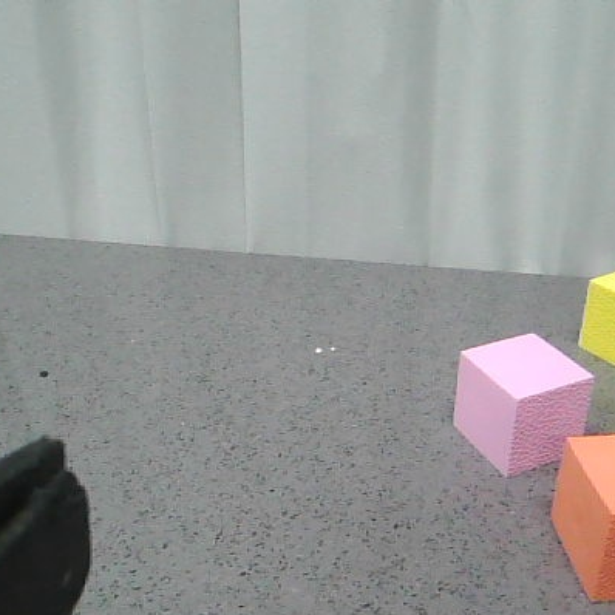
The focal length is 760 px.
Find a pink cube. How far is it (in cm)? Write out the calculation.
Position in the image: (524, 394)
Opposite edges: (474, 446), (558, 351)
Size in the image = sqrt((558 - 474)^2 + (446 - 351)^2) = 127 px
True size ≈ 8.2 cm
Distance from the camera = focal length * true size / size in the image = 760 * 8.2 / 127 = 49.1 cm
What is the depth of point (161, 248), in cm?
77.5
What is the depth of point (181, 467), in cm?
47.3
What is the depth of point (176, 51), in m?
0.684
